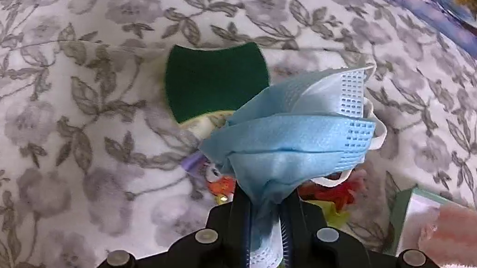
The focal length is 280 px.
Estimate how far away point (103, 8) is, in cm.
31.0
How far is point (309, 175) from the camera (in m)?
0.10
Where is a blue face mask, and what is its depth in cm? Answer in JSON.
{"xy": [304, 127], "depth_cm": 9.3}
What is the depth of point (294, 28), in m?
0.35
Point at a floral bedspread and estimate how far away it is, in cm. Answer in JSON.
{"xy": [40, 149], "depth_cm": 22.4}
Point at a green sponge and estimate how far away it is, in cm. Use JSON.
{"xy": [204, 82], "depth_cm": 25.9}
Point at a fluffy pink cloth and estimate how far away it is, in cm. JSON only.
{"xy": [456, 232], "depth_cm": 24.9}
